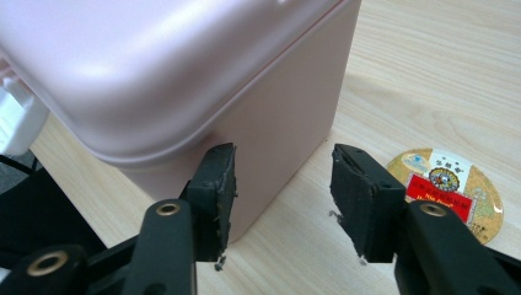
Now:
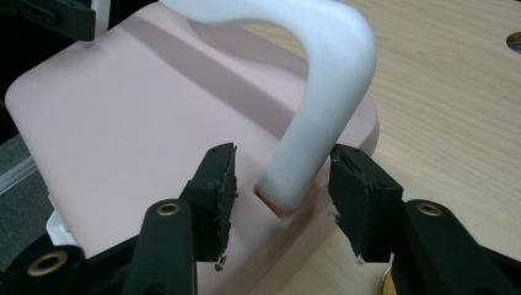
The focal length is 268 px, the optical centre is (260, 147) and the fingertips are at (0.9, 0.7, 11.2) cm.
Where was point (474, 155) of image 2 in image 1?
[456, 71]
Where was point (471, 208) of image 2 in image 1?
[458, 115]
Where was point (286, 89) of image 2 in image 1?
out of view
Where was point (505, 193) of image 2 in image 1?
[489, 100]
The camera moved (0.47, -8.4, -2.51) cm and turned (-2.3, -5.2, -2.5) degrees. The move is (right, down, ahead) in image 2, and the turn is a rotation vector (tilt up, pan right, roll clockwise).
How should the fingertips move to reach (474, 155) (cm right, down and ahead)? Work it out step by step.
In image 1: (456, 71)
Lens distortion: small
Corrected for the turn = (456, 71) rotated by (2.3, 5.2, 2.5) degrees = (503, 63)
Parallax in y = 63 - 155 = -92 px
Pixels from centre = 63 - 147 = -84 px
Depth = (focal length × move down - pixels from centre × move ahead) / parallax = (268 × (-8.4) - (-84) × (-2.51)) / (-92) = (-2251.2 - 210.84) / (-92) = -2462.04 / (-92) = 26.8 cm
Right of the camera ≈ 21.8 cm
Down from the camera ≈ 0.8 cm
Offset = (right, down, depth) - fingertips = (21.8, 0.8, 26.8) - (0.9, 0.7, 11.2) = (20.9, 0.1, 15.6) cm
Would the fingertips close on that exact spot? no
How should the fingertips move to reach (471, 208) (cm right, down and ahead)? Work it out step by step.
In image 1: (458, 115)
Lens distortion: small
Corrected for the turn = (458, 115) rotated by (2.3, 5.2, 2.5) degrees = (501, 111)
Parallax in y = 111 - 208 = -97 px
Pixels from centre = 111 - 147 = -36 px
Depth = (focal length × move down - pixels from centre × move ahead) / parallax = (268 × (-8.4) - (-36) × (-2.51)) / (-97) = (-2251.2 - 90.36) / (-97) = -2341.56 / (-97) = 24.1 cm
Right of the camera ≈ 19.2 cm
Down from the camera ≈ 5.6 cm
Offset = (right, down, depth) - fingertips = (19.2, 5.6, 24.1) - (0.9, 0.7, 11.2) = (18.3, 4.9, 12.9) cm
Would the fingertips close on that exact spot? no
